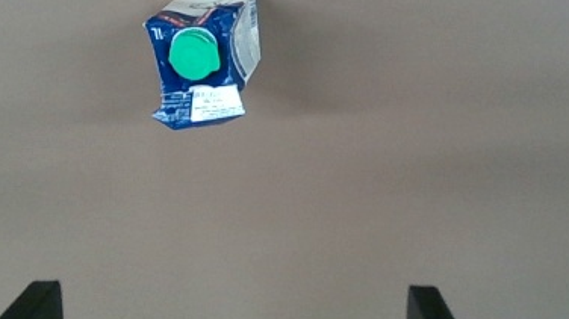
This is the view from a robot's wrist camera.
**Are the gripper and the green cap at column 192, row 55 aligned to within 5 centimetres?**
no

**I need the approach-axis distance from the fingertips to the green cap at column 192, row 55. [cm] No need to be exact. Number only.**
22

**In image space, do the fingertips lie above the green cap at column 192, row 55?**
no

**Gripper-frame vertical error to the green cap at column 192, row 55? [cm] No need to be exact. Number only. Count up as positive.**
5

